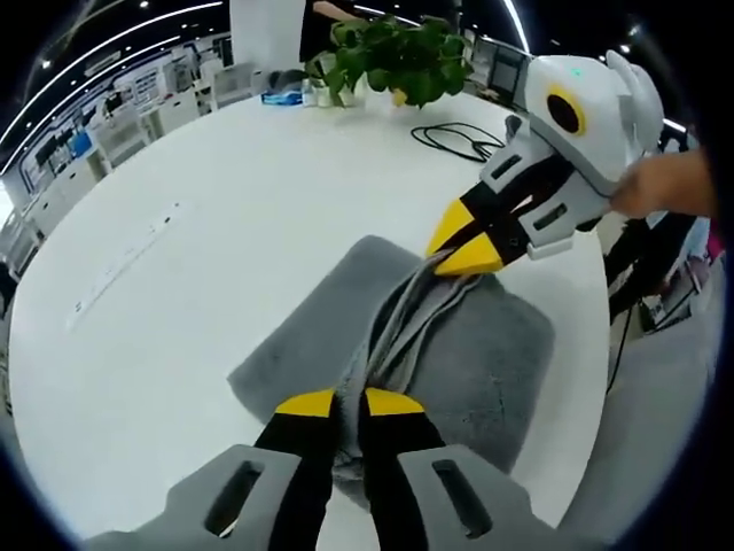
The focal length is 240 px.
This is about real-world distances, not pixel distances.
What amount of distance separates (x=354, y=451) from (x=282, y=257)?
185 mm

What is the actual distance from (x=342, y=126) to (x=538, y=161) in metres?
0.442

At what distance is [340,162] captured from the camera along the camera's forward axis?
34.5cm

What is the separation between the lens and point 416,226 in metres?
0.266

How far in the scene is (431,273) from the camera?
6.95 inches

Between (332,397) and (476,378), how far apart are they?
0.353ft

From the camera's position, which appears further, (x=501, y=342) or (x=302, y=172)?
(x=302, y=172)

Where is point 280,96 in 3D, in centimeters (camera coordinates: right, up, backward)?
(-24.0, 56.2, -56.3)

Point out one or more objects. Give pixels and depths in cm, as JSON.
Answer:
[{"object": "table", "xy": [229, 230], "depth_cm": 24.9}, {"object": "grey towel", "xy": [482, 356], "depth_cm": 15.8}]

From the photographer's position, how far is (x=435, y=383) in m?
0.147

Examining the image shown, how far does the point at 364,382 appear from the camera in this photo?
0.116 metres

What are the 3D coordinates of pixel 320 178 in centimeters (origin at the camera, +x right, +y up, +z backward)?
(-5.3, 14.1, -31.5)

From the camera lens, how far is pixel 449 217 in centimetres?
16.8

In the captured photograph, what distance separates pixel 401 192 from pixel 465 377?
242mm

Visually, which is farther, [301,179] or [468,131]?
[468,131]

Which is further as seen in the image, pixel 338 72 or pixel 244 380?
pixel 338 72

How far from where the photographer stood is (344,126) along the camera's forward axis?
0.450 m

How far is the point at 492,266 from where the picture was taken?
0.480 feet
